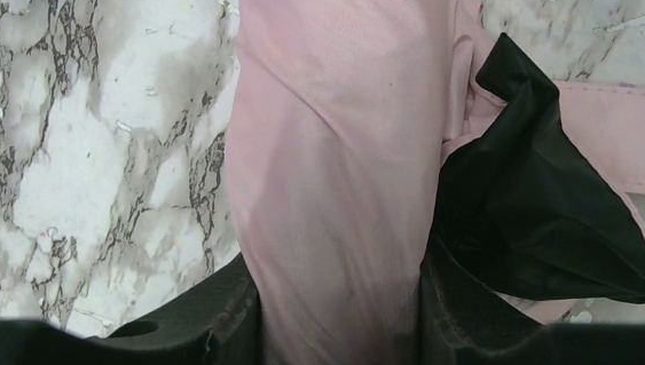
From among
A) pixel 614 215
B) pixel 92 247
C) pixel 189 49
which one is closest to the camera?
pixel 614 215

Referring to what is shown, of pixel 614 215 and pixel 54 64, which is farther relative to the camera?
pixel 54 64

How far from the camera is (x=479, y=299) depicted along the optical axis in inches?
3.41

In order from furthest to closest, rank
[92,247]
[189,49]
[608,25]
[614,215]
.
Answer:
1. [92,247]
2. [189,49]
3. [608,25]
4. [614,215]

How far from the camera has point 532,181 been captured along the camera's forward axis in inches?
4.48

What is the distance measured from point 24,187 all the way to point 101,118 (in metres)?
0.045

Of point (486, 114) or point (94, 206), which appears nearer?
point (486, 114)

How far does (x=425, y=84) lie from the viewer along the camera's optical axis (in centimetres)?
9.7

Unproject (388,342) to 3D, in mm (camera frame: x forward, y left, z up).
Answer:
(101, -14, -33)

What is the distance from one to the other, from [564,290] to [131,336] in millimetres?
97

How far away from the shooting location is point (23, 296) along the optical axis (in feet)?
0.685

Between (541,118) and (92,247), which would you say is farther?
(92,247)

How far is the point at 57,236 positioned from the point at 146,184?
4.5 cm

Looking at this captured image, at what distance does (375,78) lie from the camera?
95 millimetres

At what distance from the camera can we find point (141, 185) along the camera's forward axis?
0.186 meters

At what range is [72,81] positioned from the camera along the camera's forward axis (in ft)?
0.622

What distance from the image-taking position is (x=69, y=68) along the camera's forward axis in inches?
7.46

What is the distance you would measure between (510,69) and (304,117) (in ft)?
0.183

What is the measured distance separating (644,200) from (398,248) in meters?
0.086

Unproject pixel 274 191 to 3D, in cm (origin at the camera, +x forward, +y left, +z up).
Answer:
(9.8, 0.9, -0.2)

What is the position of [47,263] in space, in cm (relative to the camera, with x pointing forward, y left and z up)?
(20.3, 10.5, -3.1)

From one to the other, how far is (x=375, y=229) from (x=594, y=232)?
54mm

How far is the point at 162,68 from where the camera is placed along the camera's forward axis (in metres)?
0.178
